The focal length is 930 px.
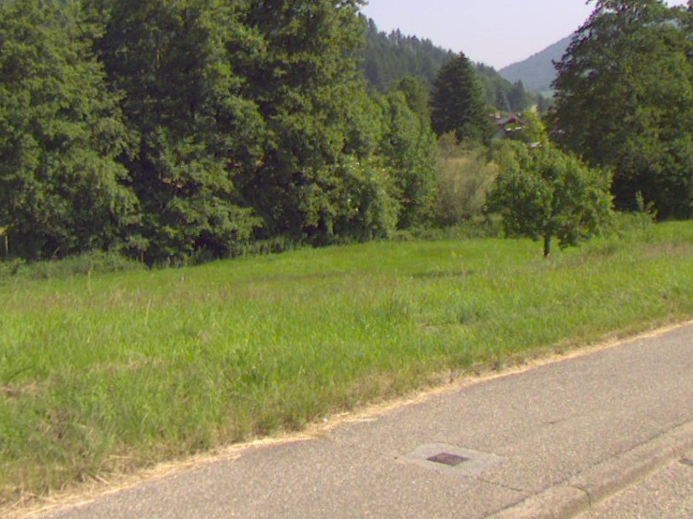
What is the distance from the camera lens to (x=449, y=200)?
61.8 m

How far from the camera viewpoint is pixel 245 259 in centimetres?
5009

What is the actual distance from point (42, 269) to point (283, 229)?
15994 millimetres

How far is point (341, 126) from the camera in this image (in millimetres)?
57647

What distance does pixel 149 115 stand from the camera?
51041 mm

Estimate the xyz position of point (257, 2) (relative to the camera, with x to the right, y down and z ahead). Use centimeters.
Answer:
(-527, -1491, 5548)

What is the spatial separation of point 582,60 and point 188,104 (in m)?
31.1

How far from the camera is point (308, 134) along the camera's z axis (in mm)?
52443

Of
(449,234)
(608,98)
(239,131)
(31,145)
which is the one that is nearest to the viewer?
(31,145)

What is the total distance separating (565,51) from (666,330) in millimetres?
63315

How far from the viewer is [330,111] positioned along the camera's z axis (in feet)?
194

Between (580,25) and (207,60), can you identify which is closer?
(207,60)

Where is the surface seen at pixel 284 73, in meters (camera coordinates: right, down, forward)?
(-3.87, -11.30, 58.83)

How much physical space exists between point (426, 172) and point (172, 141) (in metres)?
16.3

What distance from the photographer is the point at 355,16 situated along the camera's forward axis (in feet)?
185

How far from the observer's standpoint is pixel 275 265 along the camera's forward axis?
45297mm

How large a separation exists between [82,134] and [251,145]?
9.56 meters

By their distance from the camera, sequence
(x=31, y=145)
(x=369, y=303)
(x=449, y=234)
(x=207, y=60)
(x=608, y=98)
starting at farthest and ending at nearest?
1. (x=608, y=98)
2. (x=449, y=234)
3. (x=207, y=60)
4. (x=31, y=145)
5. (x=369, y=303)

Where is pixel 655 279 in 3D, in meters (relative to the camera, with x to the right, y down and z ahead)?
(3.50, 0.18, 11.98)

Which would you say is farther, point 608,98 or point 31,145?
point 608,98

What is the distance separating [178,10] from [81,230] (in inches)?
526

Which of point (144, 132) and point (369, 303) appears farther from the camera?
point (144, 132)

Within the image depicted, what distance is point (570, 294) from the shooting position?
419 inches
